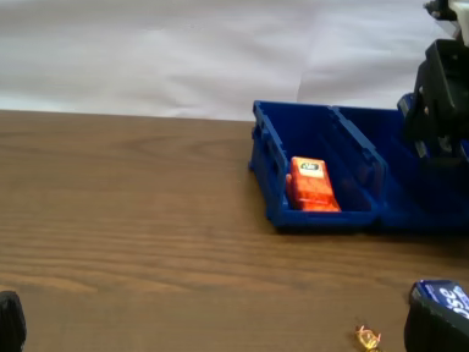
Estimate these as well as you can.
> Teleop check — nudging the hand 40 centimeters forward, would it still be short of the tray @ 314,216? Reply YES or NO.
NO.
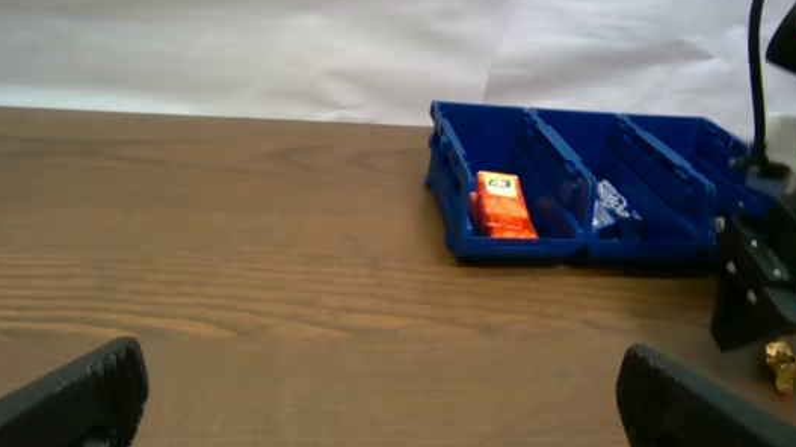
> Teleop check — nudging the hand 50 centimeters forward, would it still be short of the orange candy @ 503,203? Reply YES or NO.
NO.
